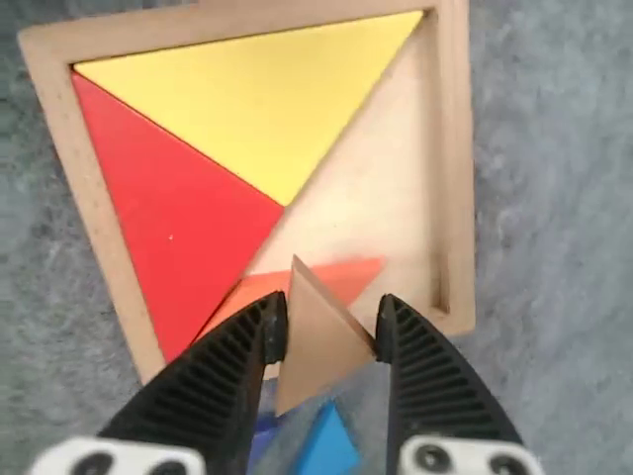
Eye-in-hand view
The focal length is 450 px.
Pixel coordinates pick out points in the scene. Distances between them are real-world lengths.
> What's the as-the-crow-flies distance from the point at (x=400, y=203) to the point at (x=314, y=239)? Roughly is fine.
Best guess: 34 mm.
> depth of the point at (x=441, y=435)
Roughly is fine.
80 mm, roughly.
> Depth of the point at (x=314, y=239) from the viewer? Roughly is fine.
161 mm.
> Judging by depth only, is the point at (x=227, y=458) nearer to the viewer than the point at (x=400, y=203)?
yes
